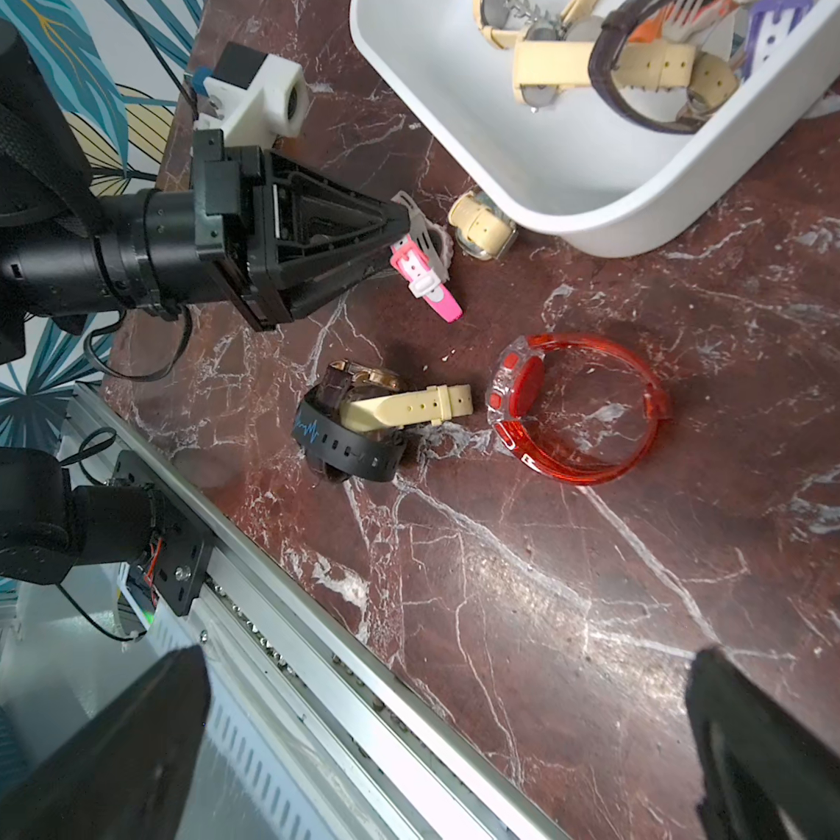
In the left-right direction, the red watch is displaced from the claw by 0.035 metres to the right.
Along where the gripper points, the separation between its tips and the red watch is 0.143 metres.
